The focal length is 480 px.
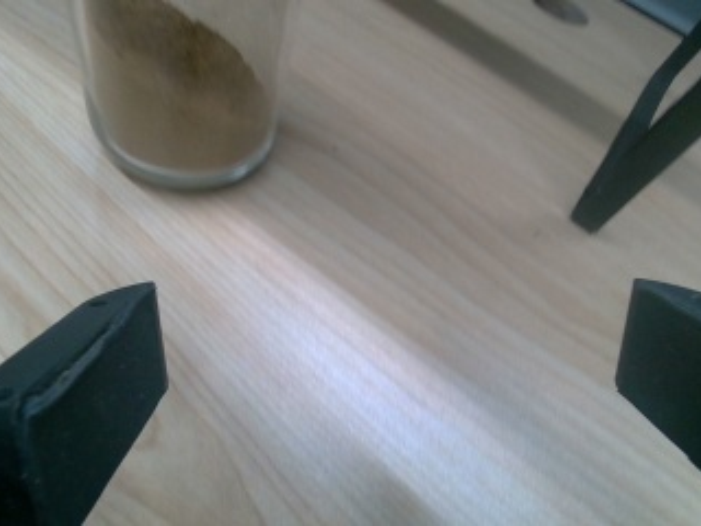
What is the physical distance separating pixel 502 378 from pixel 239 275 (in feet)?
0.37

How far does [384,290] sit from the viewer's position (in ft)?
0.65

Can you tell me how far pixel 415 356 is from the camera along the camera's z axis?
187 millimetres

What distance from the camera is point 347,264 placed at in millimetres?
202

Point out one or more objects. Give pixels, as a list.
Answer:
- jar (178, 99)
- shelf leg (647, 141)

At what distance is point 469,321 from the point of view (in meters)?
0.20

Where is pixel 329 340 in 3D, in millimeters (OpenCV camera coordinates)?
(-8, 30, 182)

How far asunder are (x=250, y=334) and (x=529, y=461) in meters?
0.11

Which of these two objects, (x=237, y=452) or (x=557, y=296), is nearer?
(x=237, y=452)

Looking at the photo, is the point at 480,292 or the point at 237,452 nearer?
the point at 237,452

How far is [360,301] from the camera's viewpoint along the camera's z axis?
0.19 m

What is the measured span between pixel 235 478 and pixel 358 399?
4.9cm

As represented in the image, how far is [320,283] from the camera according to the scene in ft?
0.64

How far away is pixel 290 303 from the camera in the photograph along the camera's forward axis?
0.19 metres

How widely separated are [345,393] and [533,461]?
2.94 inches

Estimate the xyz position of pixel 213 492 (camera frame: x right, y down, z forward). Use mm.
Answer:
(-42, 70, 144)

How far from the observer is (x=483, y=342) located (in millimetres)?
198
